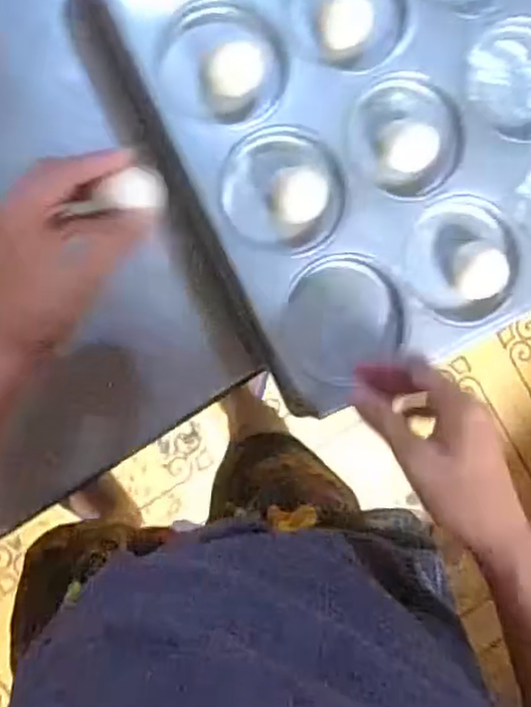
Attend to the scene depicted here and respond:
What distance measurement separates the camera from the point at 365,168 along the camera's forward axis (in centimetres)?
55.3

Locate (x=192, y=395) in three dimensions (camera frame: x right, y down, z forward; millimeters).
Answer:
(-71, 35, 643)

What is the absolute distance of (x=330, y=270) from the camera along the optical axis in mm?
545

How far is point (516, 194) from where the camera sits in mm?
580

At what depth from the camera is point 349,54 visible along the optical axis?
54.4 centimetres

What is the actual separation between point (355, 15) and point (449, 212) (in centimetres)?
18.2

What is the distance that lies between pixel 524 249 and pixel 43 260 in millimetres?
404

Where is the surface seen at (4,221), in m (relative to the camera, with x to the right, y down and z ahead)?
(-0.154, -0.079, 0.381)

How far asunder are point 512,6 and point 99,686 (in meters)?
0.63

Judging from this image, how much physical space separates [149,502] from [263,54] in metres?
1.11

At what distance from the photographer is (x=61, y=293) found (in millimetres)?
408

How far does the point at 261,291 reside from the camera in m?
0.53

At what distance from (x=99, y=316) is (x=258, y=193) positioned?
0.20m

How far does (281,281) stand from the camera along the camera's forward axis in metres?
0.54

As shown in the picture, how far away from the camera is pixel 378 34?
547 millimetres

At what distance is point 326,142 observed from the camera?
0.54 metres

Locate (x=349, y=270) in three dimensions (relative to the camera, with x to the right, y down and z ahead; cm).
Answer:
(6.7, -7.1, 55.0)

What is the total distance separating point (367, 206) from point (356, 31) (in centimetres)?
14.6
